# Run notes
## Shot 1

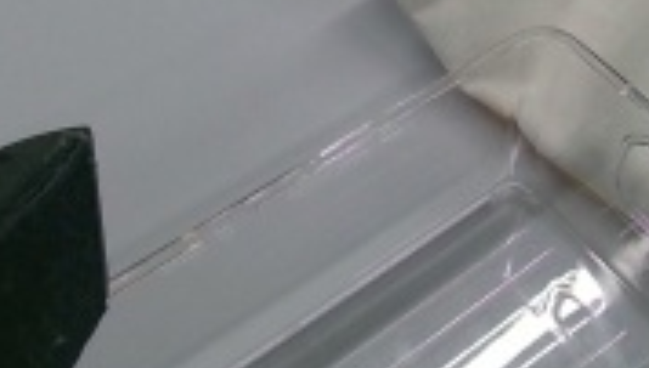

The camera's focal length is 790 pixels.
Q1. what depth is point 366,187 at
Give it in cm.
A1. ~27.1 cm

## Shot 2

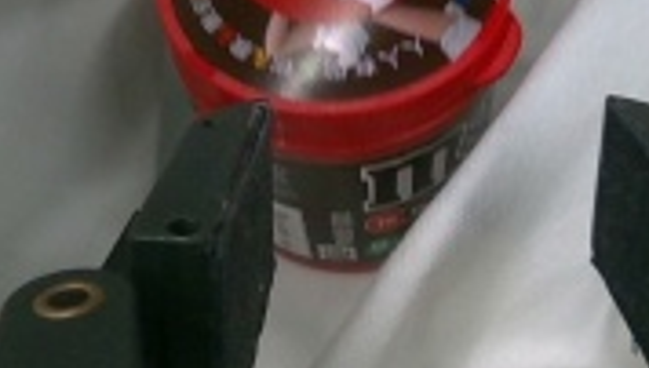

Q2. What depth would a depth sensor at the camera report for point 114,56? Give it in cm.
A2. ~19.2 cm

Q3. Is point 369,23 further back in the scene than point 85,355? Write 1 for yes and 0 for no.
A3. 1

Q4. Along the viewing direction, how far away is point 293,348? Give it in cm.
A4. ~18.1 cm

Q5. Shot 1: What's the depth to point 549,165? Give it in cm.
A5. ~26.9 cm

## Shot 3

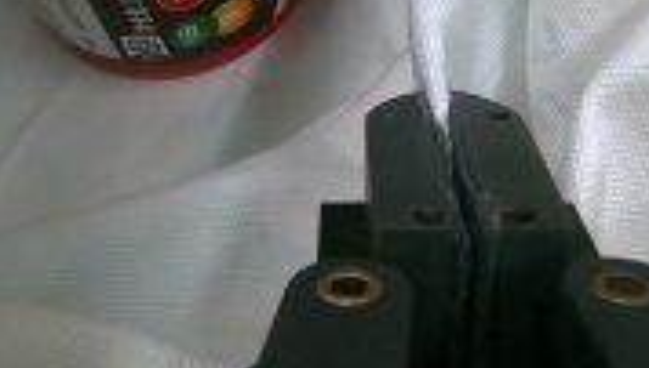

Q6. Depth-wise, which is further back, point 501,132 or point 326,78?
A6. Point 326,78

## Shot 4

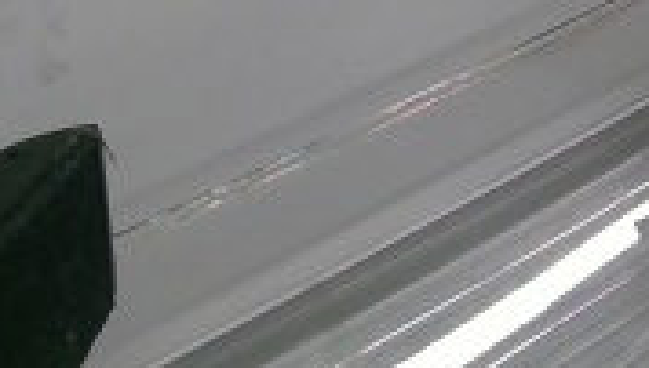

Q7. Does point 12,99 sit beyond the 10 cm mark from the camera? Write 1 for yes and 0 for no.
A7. 1

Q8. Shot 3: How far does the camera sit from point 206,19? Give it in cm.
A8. ~15.2 cm

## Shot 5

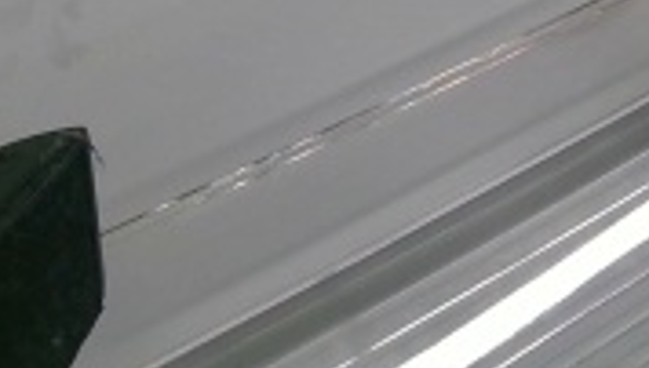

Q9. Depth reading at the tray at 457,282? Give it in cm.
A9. ~24.2 cm

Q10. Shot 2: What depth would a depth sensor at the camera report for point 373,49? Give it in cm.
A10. ~12.8 cm

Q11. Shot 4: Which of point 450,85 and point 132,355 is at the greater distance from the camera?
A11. Point 450,85

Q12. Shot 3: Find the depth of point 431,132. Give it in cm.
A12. ~9.7 cm

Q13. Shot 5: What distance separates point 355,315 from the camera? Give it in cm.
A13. ~23.8 cm

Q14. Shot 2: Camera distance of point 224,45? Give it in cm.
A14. ~13.1 cm

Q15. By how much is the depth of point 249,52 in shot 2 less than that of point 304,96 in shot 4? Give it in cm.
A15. 15.9 cm

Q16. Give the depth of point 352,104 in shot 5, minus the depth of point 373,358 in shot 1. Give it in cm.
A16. 3.9 cm

